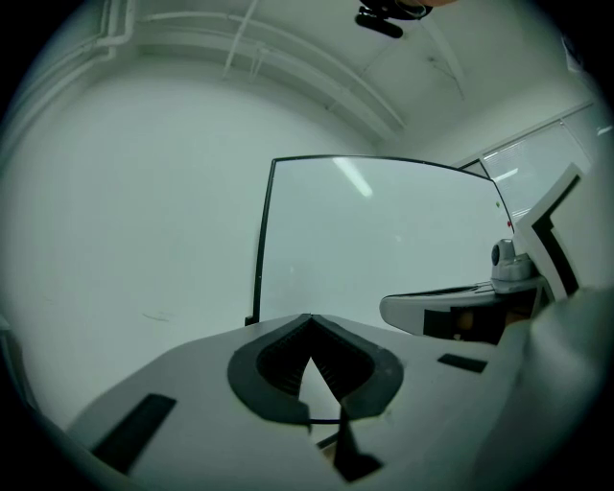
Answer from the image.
Operator: Tell me the distance between the camera and the point at x=342, y=138. Use m. Round it.
Robot: About 1.62 m
Operator: Tell me the distance between the camera and the point at x=234, y=287. Use m. Round it.
Robot: About 0.59 m
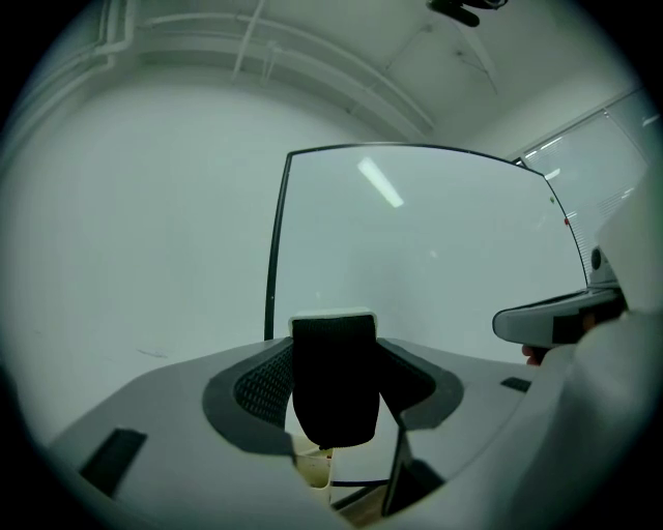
Operator: Tell me the distance between the camera and the point at x=324, y=276. Use m. Round it.
Robot: About 0.31 m
Operator: Tell me the distance between the camera and the point at x=194, y=323. Use m. Round it.
Robot: About 0.40 m
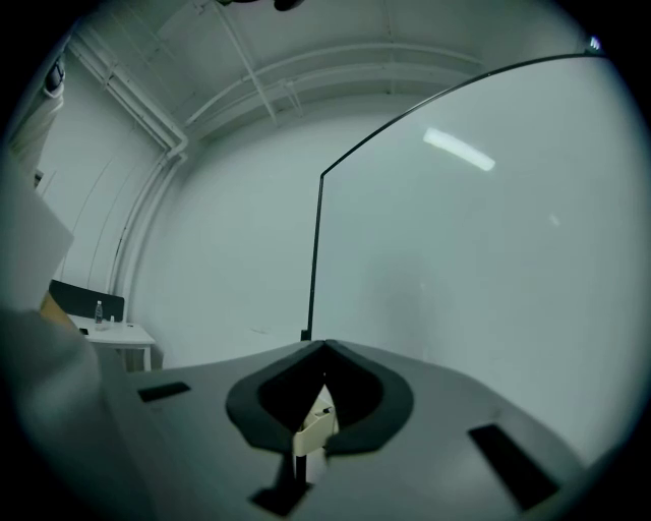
Operator: Tell me the distance between the camera and the point at x=232, y=289. Use m. Round it.
Robot: About 0.85 m
Operator: Tell me the distance between the camera and the point at x=248, y=150. Use m. Round it.
Robot: About 1.31 m
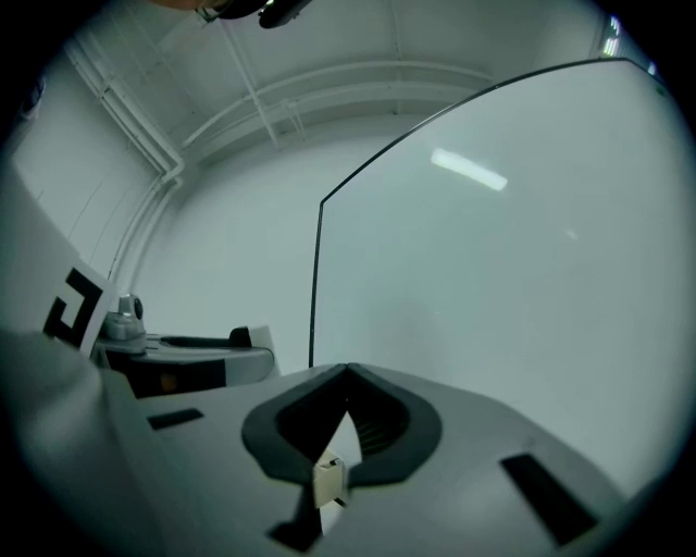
Operator: Tell me the distance between the camera and the point at x=430, y=325. Use m. Round it.
Robot: About 0.21 m
Operator: Tell me the distance between the camera and the point at x=462, y=211. Use m. Round it.
Robot: About 0.21 m
